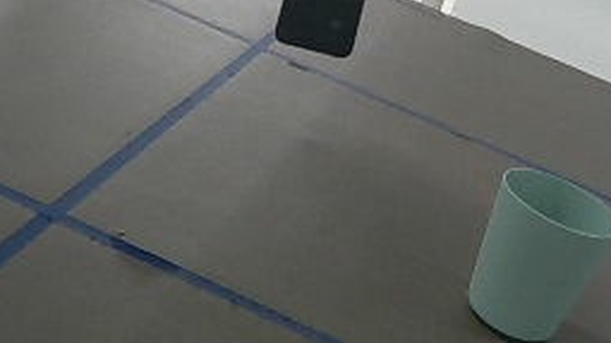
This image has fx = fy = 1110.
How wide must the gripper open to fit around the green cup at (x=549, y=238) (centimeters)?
6.5cm
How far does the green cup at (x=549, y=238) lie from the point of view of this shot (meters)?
0.641m
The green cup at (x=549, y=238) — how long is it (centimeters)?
10.3cm
